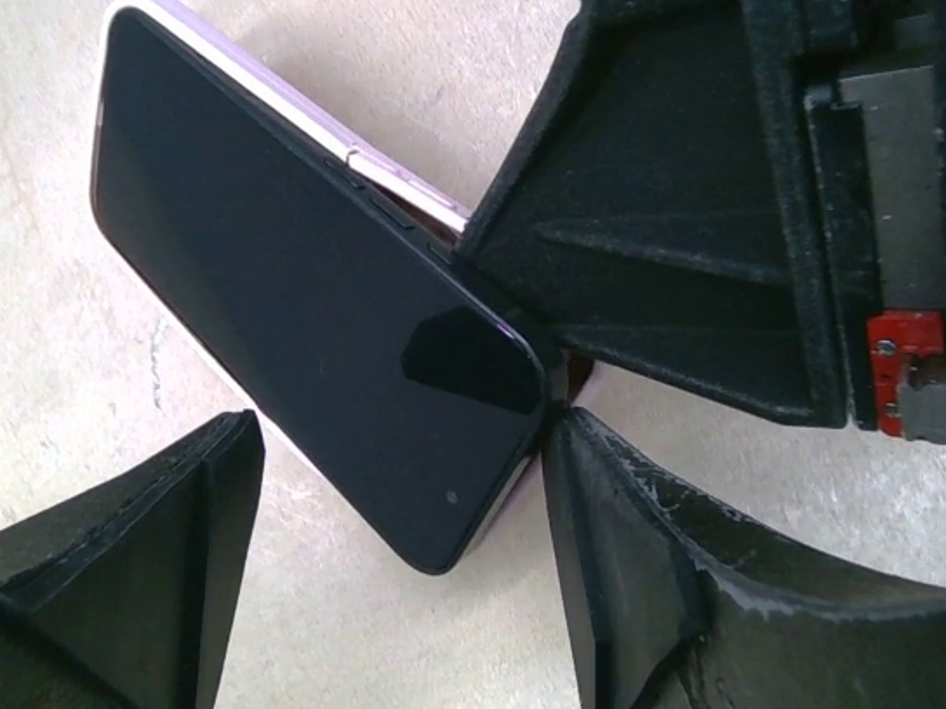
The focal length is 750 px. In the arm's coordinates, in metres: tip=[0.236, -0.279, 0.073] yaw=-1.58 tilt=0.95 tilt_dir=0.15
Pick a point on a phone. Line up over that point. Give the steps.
Phone: pixel (393, 369)
Where the gripper would land: (410, 424)
Offset right in the image ≈ -0.003 m
Offset up in the image ≈ 0.011 m
Image right, in the arm's axes = (cos(yaw), sin(yaw)) = (cos(-1.58), sin(-1.58)) = (-0.009, -1.000)
Image up, in the arm's axes = (-sin(yaw), cos(yaw)) = (1.000, -0.009)
Move = offset right · image right + offset up · image up = -0.003 · (-0.009, -1.000) + 0.011 · (1.000, -0.009) = (0.011, 0.003) m
Target = tip + move = (0.236, -0.279) + (0.011, 0.003) = (0.247, -0.276) m
Distance to move = √(0.011² + 0.003²) = 0.011 m
Lined up before the move (within 0.02 m)? 0.011 < 0.02, so yes
